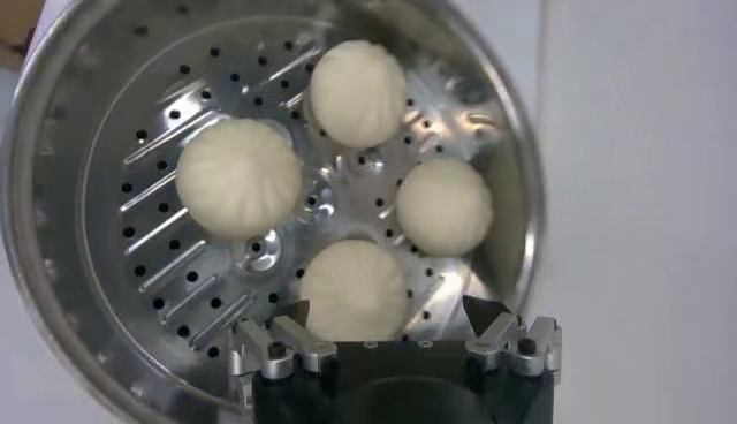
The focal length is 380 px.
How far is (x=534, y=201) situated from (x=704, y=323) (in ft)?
0.742

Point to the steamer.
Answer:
(69,300)

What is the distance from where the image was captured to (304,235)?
273mm

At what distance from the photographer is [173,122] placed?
0.835ft

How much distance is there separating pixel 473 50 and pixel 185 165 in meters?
0.205

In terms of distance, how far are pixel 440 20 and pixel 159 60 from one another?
0.632ft

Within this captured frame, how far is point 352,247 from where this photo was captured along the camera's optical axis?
0.246 m

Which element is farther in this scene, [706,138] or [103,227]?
[706,138]

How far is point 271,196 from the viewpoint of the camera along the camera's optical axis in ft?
0.743

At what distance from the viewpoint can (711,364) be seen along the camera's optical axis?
12.75 inches

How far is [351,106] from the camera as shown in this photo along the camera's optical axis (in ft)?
0.837

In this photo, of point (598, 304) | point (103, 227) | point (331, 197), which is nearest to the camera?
point (103, 227)

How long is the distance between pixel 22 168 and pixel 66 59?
56 millimetres

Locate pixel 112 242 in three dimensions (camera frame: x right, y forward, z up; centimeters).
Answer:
(-15.8, 22.9, -1.4)

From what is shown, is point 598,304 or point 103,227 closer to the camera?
point 103,227

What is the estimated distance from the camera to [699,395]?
1.071 feet

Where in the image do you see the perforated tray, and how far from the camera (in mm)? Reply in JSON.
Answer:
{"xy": [162, 235], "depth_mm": 241}

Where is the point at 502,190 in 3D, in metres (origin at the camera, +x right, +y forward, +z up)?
(0.096, 0.278, 0.021)

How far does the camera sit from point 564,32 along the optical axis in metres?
0.547
